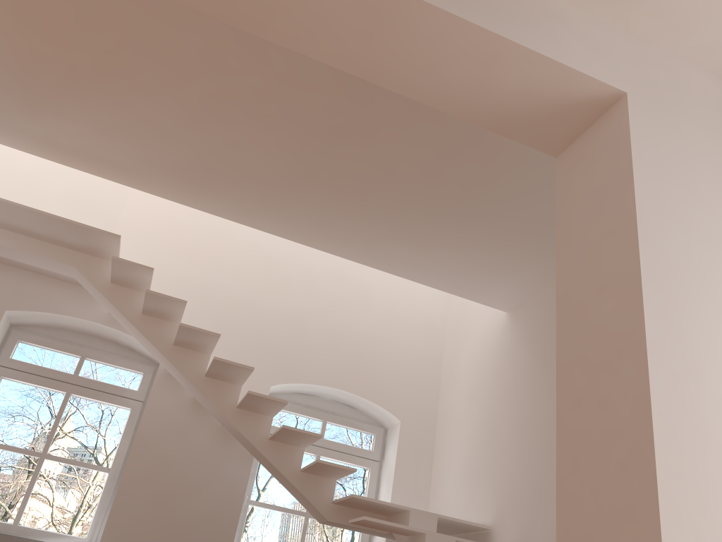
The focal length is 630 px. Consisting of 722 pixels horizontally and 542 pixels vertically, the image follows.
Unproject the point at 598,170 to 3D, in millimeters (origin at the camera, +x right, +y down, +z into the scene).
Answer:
(1040, -441, 2741)

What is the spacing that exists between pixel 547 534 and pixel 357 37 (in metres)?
3.27

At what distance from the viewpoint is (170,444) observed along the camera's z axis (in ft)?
17.0

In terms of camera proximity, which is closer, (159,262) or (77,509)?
(159,262)

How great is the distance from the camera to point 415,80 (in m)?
2.85

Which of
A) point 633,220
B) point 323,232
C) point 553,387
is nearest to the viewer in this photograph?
point 633,220

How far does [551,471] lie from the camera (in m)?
4.22

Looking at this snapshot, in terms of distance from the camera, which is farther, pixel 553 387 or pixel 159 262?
pixel 159 262

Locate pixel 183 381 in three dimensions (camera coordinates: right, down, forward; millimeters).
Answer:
(-1383, 861, 4876)

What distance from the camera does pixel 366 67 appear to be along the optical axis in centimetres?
282

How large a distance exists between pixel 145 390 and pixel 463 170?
138 inches

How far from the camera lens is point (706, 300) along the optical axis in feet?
7.65

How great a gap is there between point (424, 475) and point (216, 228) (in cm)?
310

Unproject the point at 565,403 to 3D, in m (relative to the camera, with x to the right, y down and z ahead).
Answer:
(0.80, 0.52, 2.45)

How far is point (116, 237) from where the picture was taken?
4600 mm

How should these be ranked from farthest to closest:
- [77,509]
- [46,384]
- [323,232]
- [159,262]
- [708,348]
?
1. [77,509]
2. [159,262]
3. [46,384]
4. [323,232]
5. [708,348]

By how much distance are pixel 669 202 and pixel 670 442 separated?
1.00m

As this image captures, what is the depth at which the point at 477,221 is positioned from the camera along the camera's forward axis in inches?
172

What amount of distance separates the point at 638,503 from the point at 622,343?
56 centimetres

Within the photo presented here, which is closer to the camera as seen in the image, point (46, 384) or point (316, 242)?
point (316, 242)

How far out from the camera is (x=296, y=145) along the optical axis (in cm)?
397

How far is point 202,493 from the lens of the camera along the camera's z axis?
5.11m

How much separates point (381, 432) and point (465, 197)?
2.99 metres
